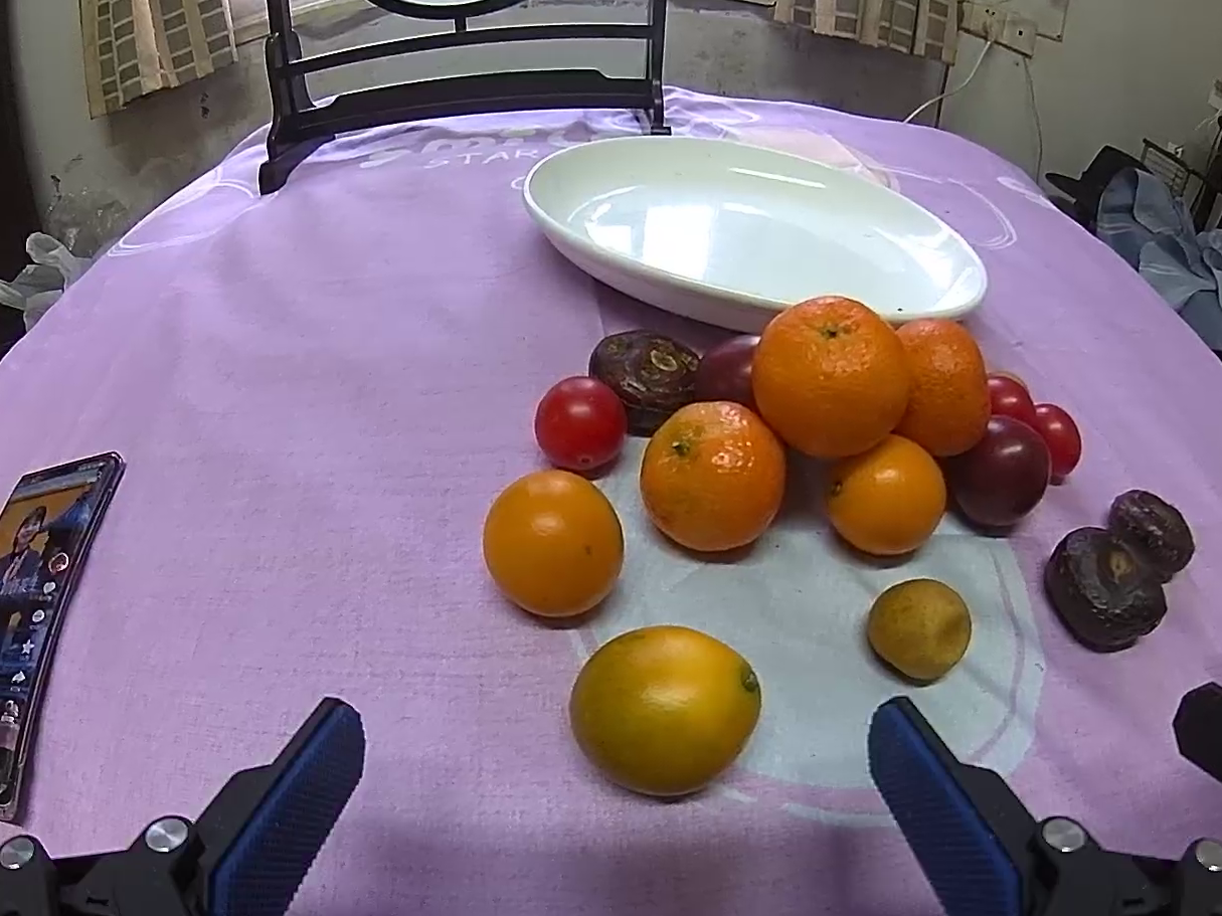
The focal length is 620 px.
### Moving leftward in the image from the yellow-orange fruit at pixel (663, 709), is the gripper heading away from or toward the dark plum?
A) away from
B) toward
A

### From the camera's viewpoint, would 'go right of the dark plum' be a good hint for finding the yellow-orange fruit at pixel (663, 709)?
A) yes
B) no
B

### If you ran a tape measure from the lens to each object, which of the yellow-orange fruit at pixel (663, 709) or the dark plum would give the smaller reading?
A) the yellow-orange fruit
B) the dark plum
A

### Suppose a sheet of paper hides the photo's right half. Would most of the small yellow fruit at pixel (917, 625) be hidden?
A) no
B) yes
B

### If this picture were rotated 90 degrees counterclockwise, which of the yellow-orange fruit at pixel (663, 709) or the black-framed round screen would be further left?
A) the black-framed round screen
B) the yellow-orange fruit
A

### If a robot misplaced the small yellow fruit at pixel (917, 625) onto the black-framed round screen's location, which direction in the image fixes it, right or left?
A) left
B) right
B

